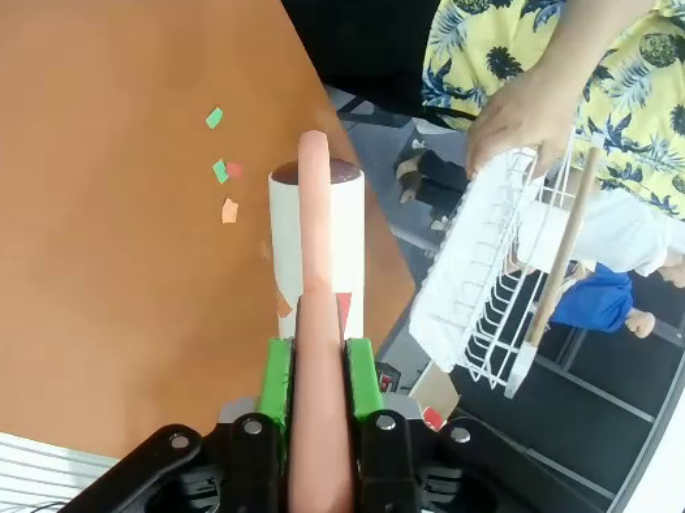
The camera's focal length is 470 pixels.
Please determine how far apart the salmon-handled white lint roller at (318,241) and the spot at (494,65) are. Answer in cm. Approximately 55.3 centimeters
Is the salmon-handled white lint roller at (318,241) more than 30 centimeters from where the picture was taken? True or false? False
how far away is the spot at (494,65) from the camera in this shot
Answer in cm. Approximately 59.2 centimeters
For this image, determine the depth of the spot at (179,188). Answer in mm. Approximately 494 millimeters
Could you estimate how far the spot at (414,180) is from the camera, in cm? Approximately 267.4 centimeters
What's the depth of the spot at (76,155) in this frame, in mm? Approximately 378 millimeters
